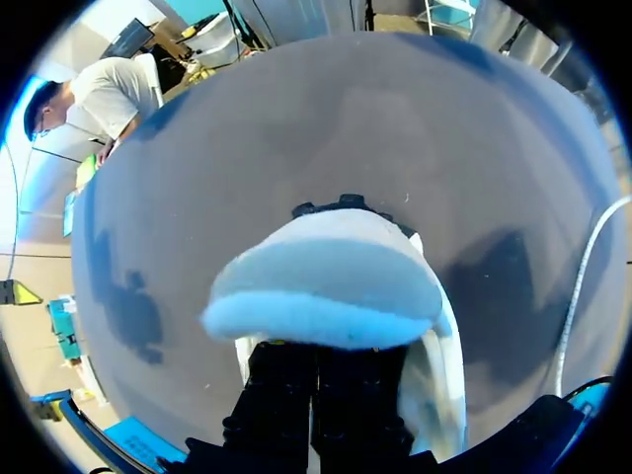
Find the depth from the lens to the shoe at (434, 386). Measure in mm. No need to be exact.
60 millimetres
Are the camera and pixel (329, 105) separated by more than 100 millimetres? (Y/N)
Y
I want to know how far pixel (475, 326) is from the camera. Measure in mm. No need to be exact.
121 millimetres
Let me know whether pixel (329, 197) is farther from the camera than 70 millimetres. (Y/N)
Y
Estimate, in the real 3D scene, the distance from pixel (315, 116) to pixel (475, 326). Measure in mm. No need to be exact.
224 millimetres
